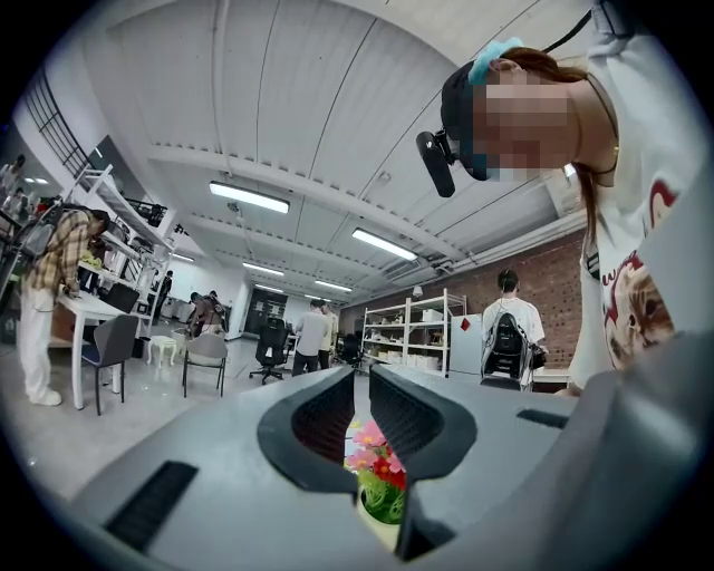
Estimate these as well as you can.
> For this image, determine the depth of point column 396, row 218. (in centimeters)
256 cm
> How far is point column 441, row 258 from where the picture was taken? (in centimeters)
346 cm
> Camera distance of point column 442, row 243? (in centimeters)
295 cm
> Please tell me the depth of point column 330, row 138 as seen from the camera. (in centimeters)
149 cm
